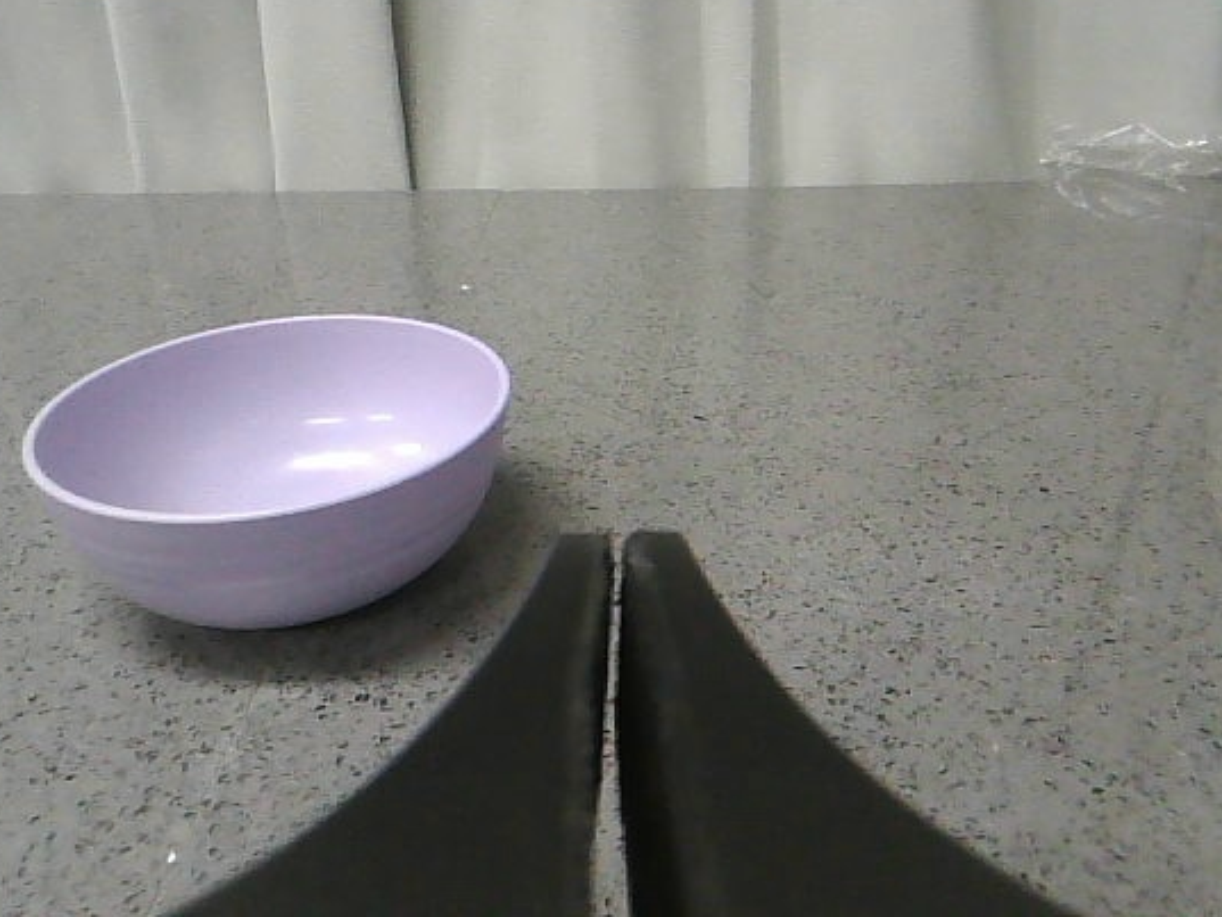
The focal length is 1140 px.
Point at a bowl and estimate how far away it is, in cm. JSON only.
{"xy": [269, 465], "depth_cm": 37.2}
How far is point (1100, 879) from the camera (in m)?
0.238
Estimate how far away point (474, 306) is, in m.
0.568
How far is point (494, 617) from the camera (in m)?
0.325
